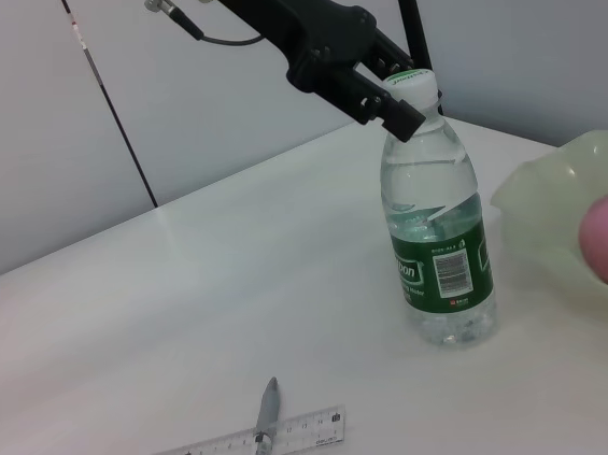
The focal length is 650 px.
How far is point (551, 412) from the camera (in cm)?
35.8
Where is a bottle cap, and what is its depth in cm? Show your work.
Position in the image: (414, 86)
Edges: (392, 95), (437, 85)
Size in pixels = √((437 − 392)² + (95 − 85)²) = 46 px
Physical size ≈ 2.7 cm
Distance from the camera = focal length × physical size ÷ size in pixels = 650 × 2.7 ÷ 46 = 38.2 cm
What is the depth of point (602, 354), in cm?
38.6
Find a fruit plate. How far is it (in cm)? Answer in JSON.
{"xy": [543, 201], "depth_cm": 49.7}
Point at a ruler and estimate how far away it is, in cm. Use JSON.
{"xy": [319, 428], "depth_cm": 39.8}
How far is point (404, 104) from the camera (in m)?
0.368
